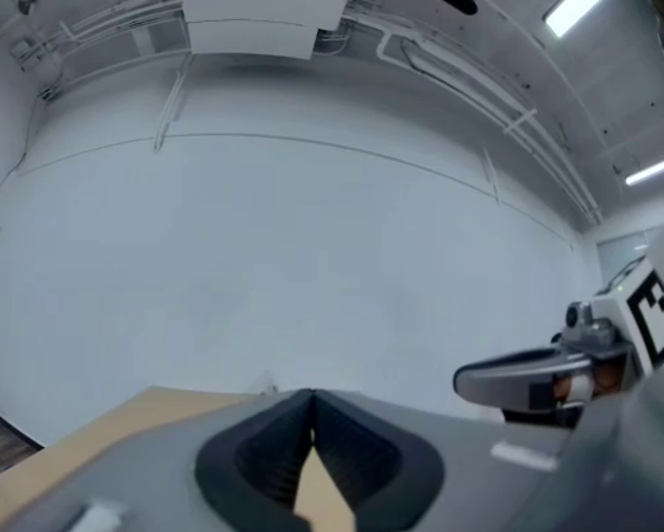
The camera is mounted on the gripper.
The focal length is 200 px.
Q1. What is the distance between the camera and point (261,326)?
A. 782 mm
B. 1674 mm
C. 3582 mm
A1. A.

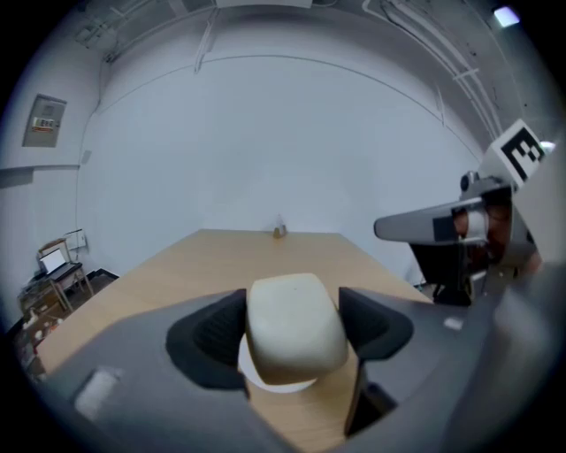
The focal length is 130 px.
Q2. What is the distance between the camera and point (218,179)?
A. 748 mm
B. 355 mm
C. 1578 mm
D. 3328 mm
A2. A.

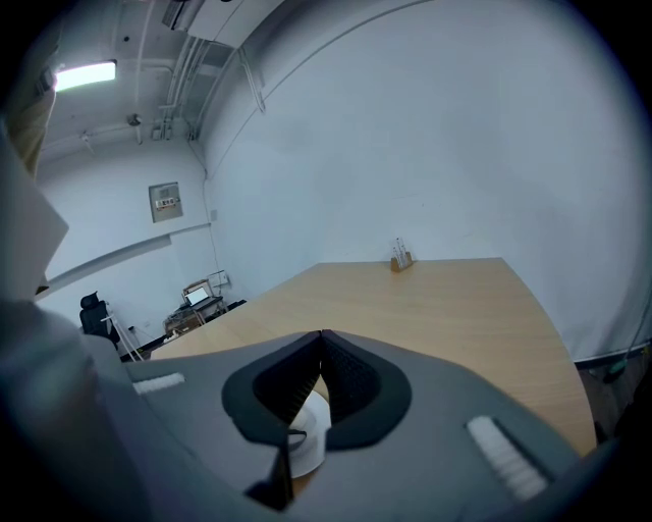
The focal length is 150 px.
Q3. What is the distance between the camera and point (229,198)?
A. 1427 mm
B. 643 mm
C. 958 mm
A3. A.

